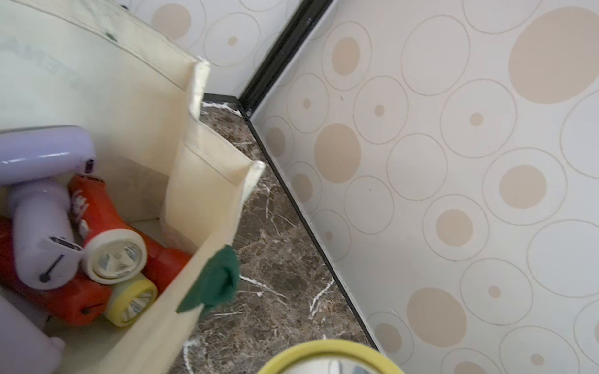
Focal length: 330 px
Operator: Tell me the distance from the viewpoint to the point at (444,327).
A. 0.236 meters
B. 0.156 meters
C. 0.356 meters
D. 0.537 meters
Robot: D.
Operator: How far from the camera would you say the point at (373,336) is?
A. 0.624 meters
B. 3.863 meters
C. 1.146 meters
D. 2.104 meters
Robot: A.
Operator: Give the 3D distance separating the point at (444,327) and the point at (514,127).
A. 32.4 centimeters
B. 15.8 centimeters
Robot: A.
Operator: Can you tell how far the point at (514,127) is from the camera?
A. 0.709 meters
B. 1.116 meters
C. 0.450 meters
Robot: C.
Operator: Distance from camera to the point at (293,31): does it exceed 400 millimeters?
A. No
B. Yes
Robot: B.
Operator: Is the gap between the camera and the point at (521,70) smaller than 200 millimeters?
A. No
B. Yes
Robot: A.
